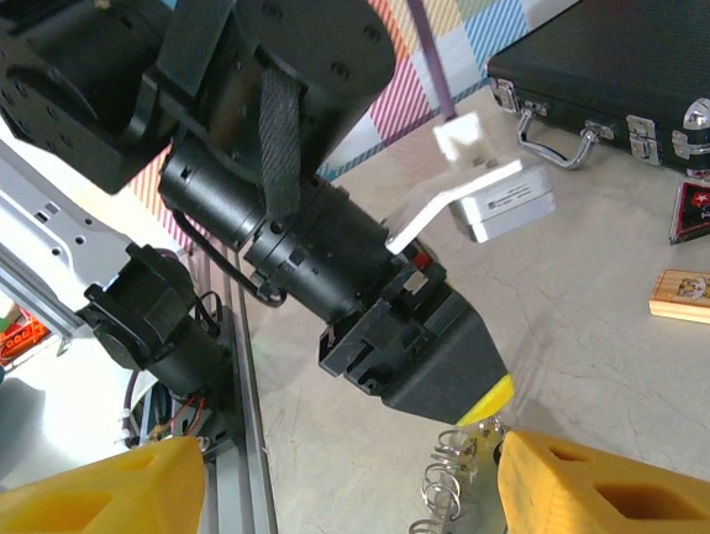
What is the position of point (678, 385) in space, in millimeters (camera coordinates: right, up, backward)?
(182, -66, -274)

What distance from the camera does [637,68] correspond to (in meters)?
0.403

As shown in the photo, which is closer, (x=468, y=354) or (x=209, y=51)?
(x=209, y=51)

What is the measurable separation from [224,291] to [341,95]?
476 mm

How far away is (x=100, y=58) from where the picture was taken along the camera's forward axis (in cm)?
18.8

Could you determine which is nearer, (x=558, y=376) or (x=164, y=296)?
(x=558, y=376)

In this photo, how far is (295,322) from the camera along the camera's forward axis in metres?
0.486

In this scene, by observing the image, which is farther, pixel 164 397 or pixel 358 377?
pixel 164 397

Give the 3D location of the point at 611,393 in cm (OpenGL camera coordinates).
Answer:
(15.2, -7.5, -28.7)

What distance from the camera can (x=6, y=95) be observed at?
0.631 ft

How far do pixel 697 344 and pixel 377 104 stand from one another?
1.777 feet

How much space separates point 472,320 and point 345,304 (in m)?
0.057

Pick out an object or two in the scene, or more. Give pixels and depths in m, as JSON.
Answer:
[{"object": "red-and-black tag", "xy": [709, 208], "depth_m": 0.343}]

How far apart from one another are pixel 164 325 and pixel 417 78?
0.516m

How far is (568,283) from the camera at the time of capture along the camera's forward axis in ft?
1.188

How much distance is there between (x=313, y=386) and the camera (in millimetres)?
407

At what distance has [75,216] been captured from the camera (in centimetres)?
37.5

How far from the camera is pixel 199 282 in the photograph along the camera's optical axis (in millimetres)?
654
